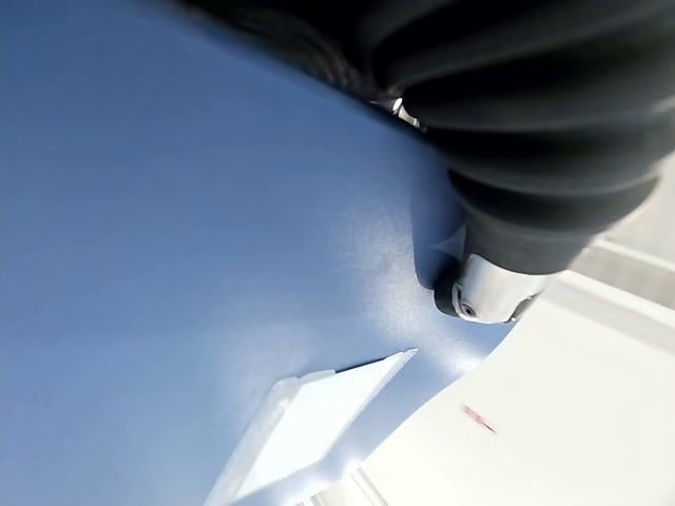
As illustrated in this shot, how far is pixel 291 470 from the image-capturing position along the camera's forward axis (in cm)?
15.1

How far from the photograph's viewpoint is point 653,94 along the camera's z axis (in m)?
0.044

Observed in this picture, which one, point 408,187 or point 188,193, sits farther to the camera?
point 408,187

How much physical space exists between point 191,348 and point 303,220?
4.4 cm

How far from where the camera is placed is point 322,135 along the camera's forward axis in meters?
0.066

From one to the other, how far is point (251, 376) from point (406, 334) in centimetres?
5.8

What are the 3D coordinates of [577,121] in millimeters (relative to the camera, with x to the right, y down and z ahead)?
(35, -23, 50)

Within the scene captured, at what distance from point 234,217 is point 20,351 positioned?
1.97 inches

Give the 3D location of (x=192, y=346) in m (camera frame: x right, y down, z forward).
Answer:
(-0.039, 0.019, 0.084)

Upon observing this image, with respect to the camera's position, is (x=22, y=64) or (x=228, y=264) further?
(x=228, y=264)

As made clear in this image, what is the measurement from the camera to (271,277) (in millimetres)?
83

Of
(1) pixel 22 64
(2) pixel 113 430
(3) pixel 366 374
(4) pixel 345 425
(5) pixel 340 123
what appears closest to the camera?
(1) pixel 22 64

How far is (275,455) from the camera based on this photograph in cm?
13.6

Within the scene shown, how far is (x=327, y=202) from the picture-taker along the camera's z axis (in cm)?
7.6

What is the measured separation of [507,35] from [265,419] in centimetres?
12.3

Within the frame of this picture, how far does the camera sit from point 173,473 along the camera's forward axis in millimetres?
113

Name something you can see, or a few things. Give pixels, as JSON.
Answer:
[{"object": "blue cover", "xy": [159, 211]}]

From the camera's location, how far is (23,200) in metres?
0.051
